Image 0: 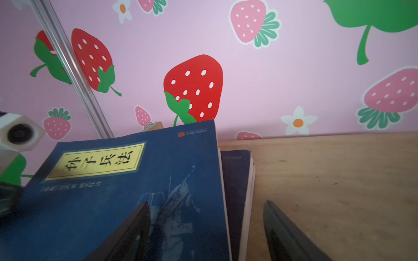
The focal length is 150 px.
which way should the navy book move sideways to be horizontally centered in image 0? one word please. right
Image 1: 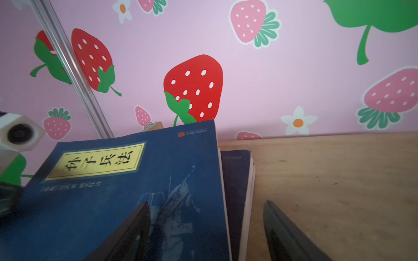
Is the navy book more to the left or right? left
